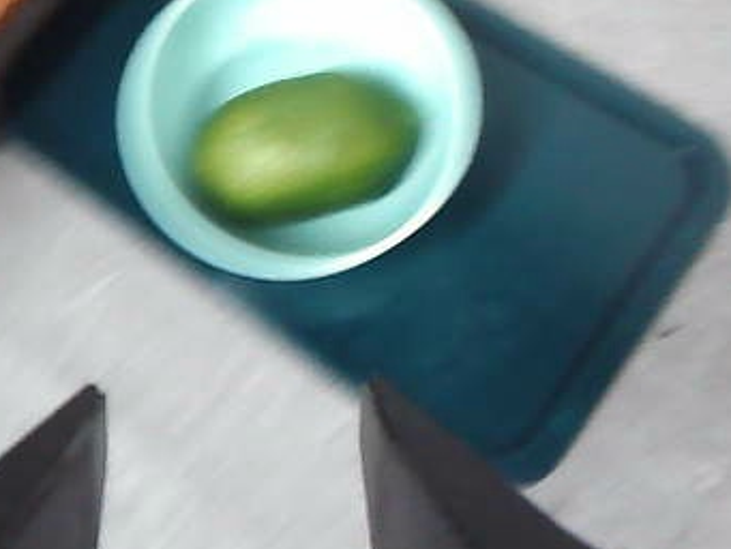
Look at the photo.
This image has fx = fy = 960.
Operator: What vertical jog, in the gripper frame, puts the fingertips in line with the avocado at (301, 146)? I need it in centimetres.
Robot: down by 3.7 centimetres
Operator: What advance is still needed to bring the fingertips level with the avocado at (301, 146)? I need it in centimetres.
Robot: 21.3 centimetres
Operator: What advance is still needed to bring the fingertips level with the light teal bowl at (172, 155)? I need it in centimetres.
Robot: 23.6 centimetres
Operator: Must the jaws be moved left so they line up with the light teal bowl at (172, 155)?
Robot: yes
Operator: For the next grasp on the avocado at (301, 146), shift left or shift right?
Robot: right
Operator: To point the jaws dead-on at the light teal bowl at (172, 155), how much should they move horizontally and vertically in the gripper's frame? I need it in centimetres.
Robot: left by 2.2 centimetres, then down by 4.8 centimetres
